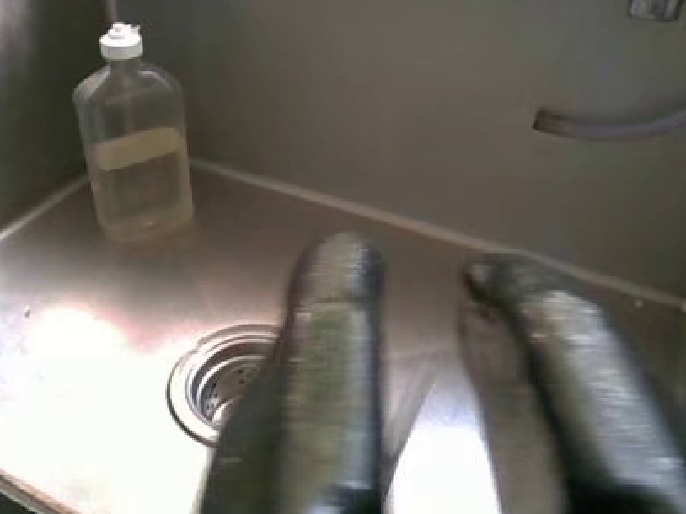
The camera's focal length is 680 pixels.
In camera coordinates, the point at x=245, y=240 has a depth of 575 millimetres.
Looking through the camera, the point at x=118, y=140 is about 504 millimetres away.
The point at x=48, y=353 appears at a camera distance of 466 millimetres.
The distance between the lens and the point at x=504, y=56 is 472 millimetres.
